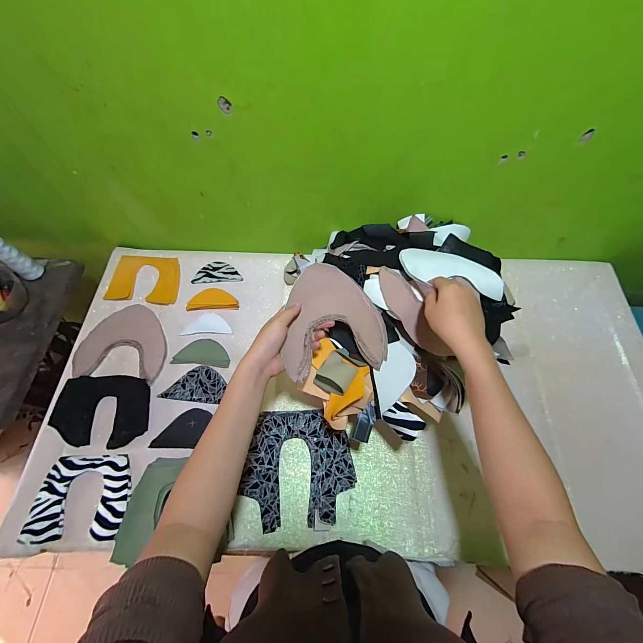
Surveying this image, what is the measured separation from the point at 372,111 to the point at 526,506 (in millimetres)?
544

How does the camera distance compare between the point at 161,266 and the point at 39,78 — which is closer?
the point at 39,78

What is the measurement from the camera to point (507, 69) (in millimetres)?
404

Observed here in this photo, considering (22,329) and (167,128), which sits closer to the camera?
(167,128)

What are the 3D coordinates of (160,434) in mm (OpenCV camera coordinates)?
(-298, 209, 569)

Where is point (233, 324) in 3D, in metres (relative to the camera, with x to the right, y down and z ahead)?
(-0.192, 0.007, 0.668)

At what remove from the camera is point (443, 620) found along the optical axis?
1.391 ft

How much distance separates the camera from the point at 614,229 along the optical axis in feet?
2.168

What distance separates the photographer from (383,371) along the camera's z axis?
47.4 cm

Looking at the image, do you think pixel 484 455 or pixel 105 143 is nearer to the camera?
pixel 484 455

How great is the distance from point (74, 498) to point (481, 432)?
0.653m

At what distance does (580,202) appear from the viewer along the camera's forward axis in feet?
1.969

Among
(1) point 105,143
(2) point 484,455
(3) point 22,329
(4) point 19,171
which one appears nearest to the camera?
(2) point 484,455

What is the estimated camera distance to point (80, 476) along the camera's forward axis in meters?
0.535

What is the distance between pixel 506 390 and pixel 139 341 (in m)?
0.659

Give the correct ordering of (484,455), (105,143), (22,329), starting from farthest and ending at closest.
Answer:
1. (22,329)
2. (105,143)
3. (484,455)

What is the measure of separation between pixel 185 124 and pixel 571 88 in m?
0.565

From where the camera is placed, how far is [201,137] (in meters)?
0.503

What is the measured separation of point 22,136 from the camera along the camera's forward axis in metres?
0.511

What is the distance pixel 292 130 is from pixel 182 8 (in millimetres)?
186

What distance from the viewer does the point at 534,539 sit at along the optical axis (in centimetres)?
29.2

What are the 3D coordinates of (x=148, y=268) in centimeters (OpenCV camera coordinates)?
(-40.6, -12.4, 71.9)

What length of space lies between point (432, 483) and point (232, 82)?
2.319 feet
